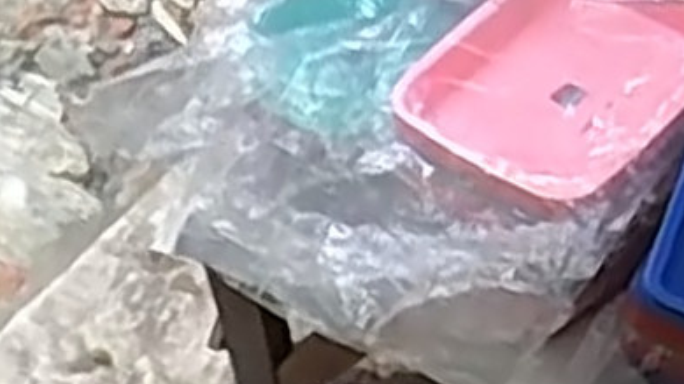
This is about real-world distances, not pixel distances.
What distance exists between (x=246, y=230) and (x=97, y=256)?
75.4 centimetres

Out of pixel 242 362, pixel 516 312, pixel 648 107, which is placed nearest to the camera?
pixel 516 312

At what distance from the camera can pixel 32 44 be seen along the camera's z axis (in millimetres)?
2139

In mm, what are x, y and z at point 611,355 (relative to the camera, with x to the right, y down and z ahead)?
(231, 140, 1167)

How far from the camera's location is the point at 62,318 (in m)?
1.801

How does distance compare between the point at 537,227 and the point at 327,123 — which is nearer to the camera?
the point at 537,227

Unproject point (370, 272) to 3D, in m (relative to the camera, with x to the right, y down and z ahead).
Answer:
(0.024, 0.067, 1.127)

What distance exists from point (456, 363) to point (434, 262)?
112mm

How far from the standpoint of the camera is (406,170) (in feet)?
3.838

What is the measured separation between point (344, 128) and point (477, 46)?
0.144 metres

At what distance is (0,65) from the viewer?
209.3 centimetres

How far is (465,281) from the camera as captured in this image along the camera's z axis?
1.078m

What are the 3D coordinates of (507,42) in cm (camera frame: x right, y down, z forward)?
(15.2, -13.7, 124.3)

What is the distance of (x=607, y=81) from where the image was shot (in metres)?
1.228

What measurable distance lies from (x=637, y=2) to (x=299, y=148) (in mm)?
353

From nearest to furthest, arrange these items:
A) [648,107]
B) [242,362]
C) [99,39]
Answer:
[648,107] < [242,362] < [99,39]

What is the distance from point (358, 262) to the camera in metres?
1.136

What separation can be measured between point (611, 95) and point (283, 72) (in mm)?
303

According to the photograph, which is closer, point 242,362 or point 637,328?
point 637,328

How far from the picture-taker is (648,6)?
4.178 ft

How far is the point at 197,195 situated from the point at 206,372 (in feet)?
1.790

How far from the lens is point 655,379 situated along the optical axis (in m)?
1.161

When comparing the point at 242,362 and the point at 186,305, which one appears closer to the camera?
the point at 242,362
